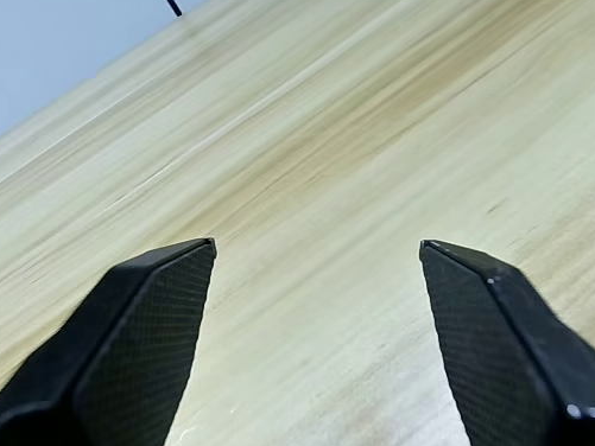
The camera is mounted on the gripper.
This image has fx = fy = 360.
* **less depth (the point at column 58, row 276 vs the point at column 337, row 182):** The point at column 337, row 182.
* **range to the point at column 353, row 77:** 25.4cm.
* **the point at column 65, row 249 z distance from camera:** 26.3cm.
